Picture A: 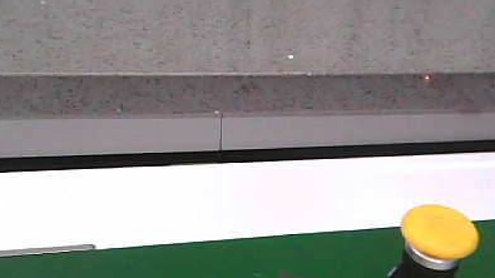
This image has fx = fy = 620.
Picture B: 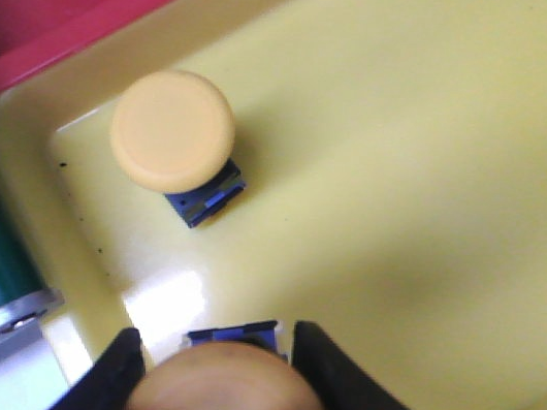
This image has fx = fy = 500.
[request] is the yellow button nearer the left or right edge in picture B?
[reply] Left
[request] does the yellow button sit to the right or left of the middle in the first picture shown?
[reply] Right
